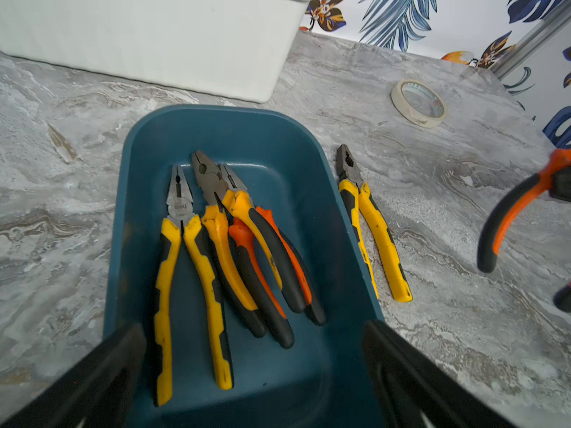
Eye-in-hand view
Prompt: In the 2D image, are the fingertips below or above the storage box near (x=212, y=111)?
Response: Below.

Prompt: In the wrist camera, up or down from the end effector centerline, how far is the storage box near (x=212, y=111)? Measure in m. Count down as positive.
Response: -0.060

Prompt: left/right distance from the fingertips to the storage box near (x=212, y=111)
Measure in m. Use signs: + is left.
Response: +0.037

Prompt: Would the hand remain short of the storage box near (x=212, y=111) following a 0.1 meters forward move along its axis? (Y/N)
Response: Y.

